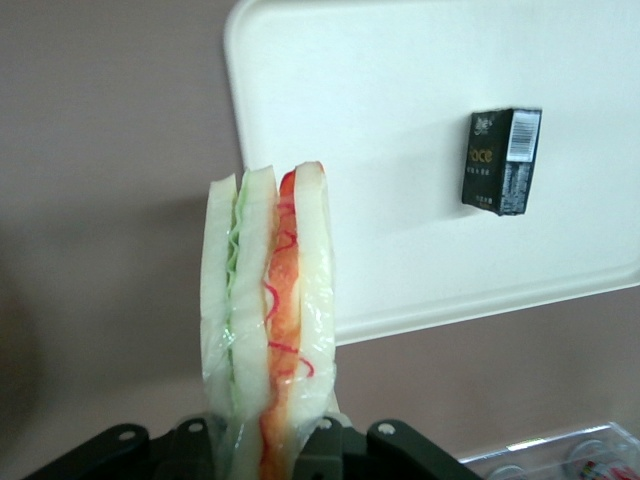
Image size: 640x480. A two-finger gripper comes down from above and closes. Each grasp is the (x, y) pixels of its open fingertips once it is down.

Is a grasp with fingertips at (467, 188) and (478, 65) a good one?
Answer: No

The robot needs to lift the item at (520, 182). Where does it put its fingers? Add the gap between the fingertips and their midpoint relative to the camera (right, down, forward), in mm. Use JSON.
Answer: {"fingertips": [[483, 217], [506, 103]], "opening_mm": 87, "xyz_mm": [133, -64, 299]}

